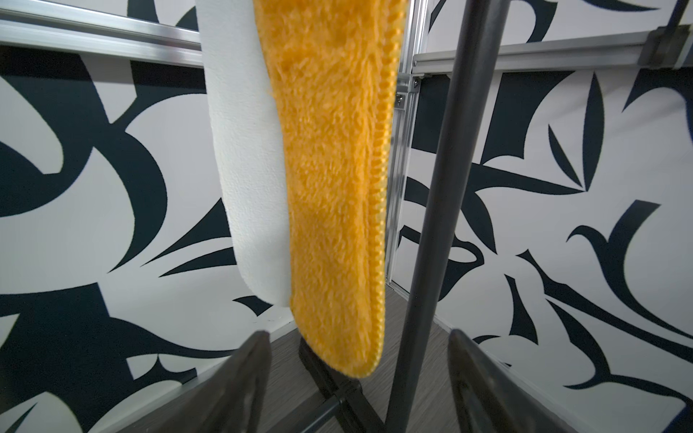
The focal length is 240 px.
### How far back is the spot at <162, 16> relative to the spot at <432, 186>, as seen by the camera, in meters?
About 0.078 m

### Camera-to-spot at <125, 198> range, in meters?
About 0.265 m

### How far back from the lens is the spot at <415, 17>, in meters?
About 0.437 m

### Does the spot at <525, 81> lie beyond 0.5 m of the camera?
No

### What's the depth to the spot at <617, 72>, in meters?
About 0.289 m

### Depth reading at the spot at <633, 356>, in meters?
About 0.325 m

